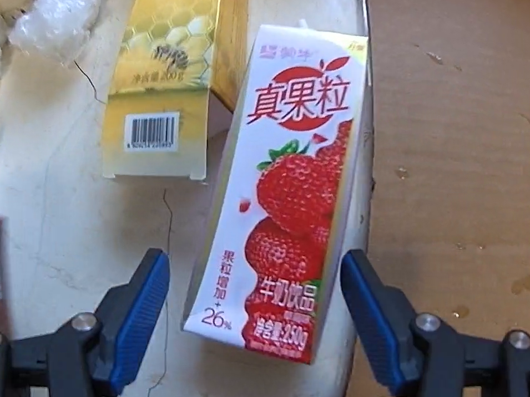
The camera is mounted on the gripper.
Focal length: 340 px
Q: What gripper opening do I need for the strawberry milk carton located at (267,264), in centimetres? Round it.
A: 5
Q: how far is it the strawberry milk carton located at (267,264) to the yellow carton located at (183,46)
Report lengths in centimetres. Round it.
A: 10
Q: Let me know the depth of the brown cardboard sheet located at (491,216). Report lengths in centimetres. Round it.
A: 13
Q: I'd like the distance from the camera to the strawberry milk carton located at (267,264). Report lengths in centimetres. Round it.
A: 12
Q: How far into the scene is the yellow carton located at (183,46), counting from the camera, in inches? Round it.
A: 6
